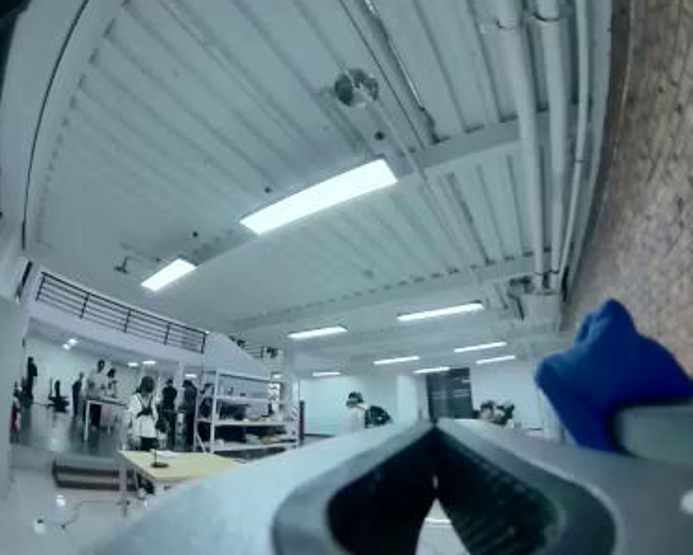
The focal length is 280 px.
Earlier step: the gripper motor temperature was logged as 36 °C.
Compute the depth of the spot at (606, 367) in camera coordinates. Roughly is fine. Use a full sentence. From the viewpoint of this photo, the spot at (606, 367) is 0.1 metres away.
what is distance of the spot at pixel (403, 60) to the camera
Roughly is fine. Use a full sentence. Looking through the camera, the spot at pixel (403, 60) is about 1.2 metres away.
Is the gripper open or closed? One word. Closed
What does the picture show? A wide-angle view past a gripper into a large white room with ceiling lights, shelves, tables, several people and a soft blue item near a brick wall.
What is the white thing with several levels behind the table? A shelving unit
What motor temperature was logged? The logged motor temperature was 36 °C.
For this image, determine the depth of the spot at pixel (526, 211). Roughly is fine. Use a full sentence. In camera coordinates, the spot at pixel (526, 211) has a depth of 2.1 metres.
